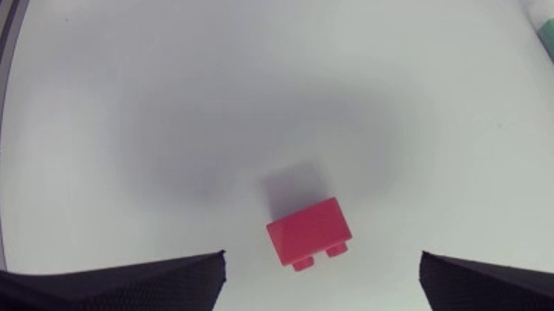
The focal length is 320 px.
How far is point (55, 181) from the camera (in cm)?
15.6
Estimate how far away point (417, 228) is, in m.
0.16
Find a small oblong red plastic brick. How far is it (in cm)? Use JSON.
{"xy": [310, 234], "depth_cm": 12.9}
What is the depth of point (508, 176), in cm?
17.1
